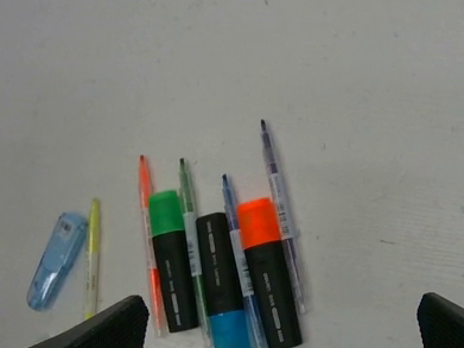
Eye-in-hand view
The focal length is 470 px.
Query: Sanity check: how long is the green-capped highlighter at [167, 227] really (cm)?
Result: 10.5 cm
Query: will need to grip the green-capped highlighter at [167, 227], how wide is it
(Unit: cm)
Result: 2.4 cm
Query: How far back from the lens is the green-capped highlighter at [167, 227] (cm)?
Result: 34.7 cm
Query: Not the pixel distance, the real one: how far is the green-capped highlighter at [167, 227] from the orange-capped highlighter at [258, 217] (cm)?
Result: 7.1 cm
